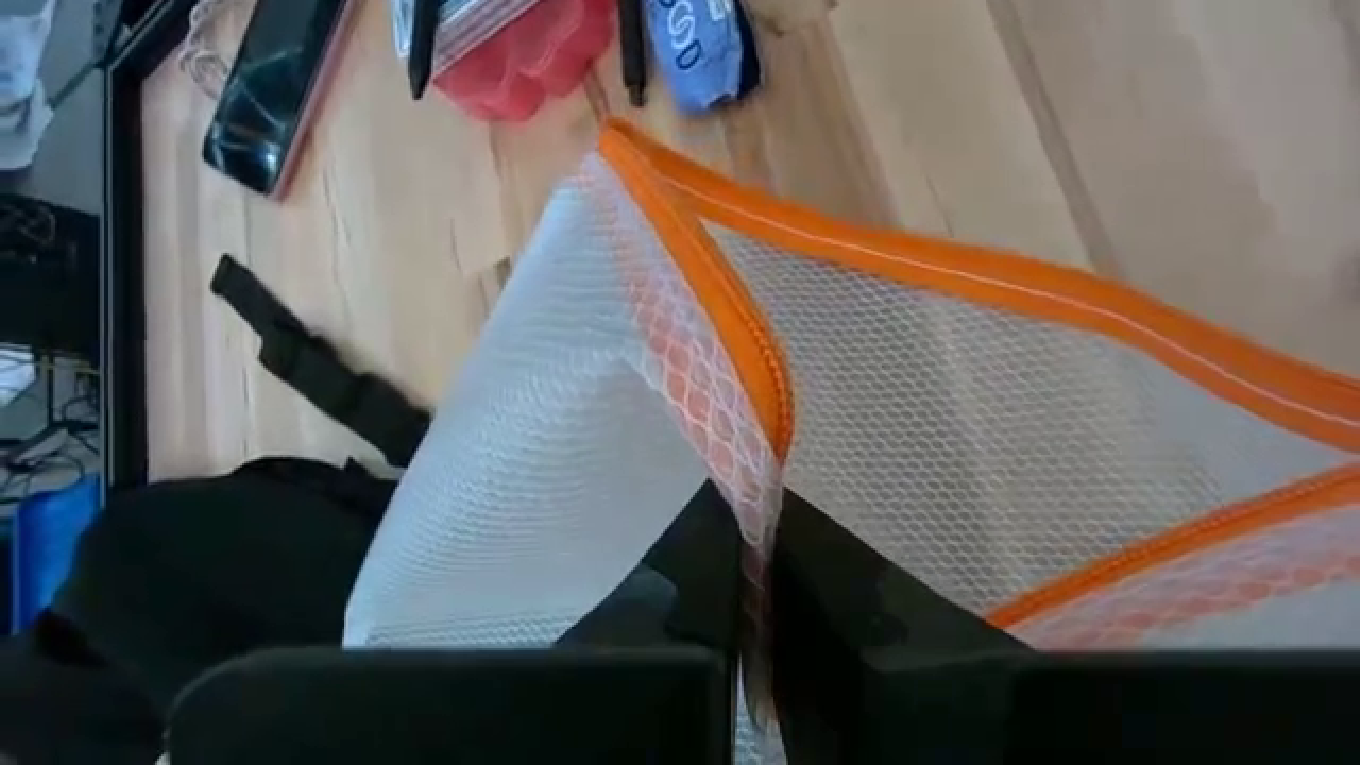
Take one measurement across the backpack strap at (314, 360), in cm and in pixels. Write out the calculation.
Physical size ≈ 3.0 cm
Edges: (293, 387), (328, 344)
Size in pixels = √((328 − 293)² + (387 − 344)²) = 55 px
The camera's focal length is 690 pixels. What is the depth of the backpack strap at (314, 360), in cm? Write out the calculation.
Depth = focal length × physical size ÷ size in pixels = 690 × 3.0 ÷ 55 = 37.6 cm
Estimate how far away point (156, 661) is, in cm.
28.0
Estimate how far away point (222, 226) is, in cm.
47.3
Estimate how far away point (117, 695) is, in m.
0.32
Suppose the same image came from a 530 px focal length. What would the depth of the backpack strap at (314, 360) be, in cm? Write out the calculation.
Depth = focal length × physical size ÷ size in pixels = 530 × 3.0 ÷ 55 = 28.9 cm
